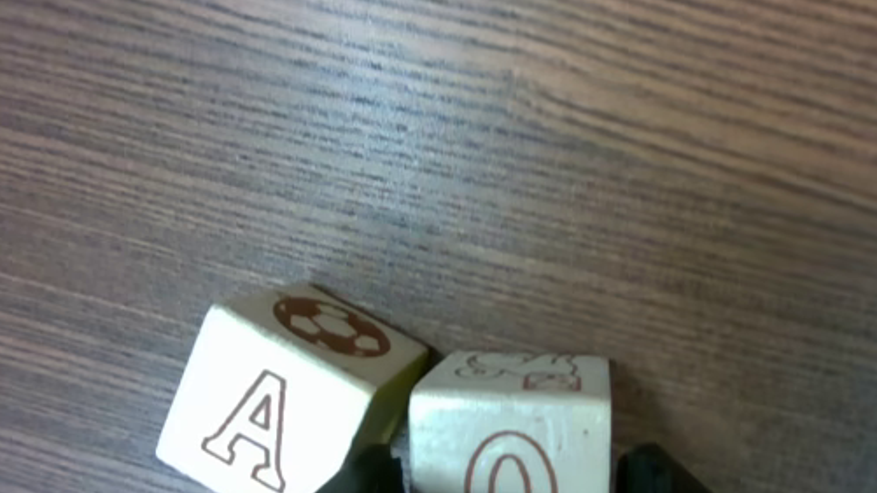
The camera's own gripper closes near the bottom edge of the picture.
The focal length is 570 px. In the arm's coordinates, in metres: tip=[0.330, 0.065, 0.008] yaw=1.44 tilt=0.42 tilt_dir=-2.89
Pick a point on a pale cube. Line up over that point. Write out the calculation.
Pale cube: pixel (300, 376)
Going straight down, the gripper lands at: (511, 475)
Offset right in the image ≈ -0.032 m
Offset up in the image ≈ 0.017 m
Image right, in the arm's axes = (cos(yaw), sin(yaw)) = (cos(1.44), sin(1.44)) = (0.130, 0.991)
Image up, in the arm's axes = (-sin(yaw), cos(yaw)) = (-0.991, 0.130)
Move = offset right · image right + offset up · image up = -0.032 · (0.130, 0.991) + 0.017 · (-0.991, 0.130) = (-0.021, -0.030) m
Target = tip + move = (0.330, 0.065) + (-0.021, -0.030) = (0.309, 0.035) m
Distance to move = √((-0.021)² + (-0.030)²) = 0.037 m
Lined up before the move (within 0.02 m)? 0.037 ≥ 0.02, so no
